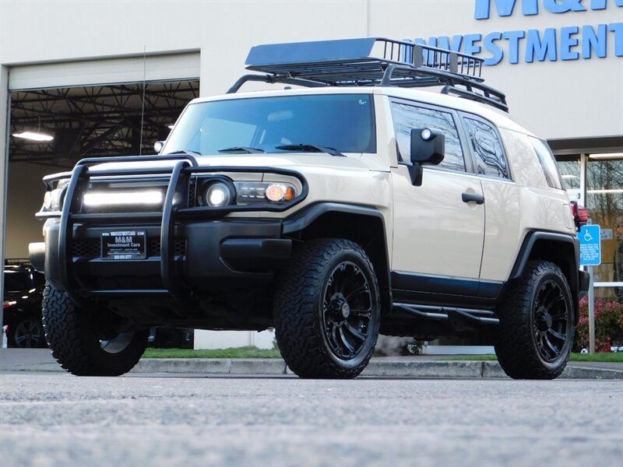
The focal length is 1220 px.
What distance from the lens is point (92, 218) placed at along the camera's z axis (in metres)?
7.11

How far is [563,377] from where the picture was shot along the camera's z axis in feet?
39.9

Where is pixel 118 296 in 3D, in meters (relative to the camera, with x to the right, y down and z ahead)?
(-1.14, 0.37, 7.20)

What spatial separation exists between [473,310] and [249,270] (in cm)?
225

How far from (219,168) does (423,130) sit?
1.53 metres

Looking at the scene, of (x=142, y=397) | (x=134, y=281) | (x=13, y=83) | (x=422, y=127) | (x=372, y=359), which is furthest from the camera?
(x=13, y=83)

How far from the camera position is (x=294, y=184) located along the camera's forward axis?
685 cm

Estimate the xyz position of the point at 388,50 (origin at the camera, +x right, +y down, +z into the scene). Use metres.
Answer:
(1.16, -2.78, 18.53)

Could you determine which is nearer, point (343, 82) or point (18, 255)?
point (343, 82)

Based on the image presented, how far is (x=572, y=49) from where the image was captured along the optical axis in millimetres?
17328

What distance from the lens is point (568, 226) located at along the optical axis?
9.66 m

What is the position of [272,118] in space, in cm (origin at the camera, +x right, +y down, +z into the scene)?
(-26, -77, 816)

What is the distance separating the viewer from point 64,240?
7.10 m

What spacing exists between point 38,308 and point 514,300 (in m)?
15.6

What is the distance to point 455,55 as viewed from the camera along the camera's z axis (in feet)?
30.9

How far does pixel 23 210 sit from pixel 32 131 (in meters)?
7.05

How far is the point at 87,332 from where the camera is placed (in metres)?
7.73

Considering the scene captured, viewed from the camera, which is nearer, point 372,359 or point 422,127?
point 422,127

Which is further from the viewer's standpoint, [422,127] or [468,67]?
[468,67]

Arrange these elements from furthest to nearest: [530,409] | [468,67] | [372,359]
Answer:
[372,359] > [468,67] > [530,409]

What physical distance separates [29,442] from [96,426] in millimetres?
478

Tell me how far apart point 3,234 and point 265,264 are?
15238mm

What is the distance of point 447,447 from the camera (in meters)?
2.61
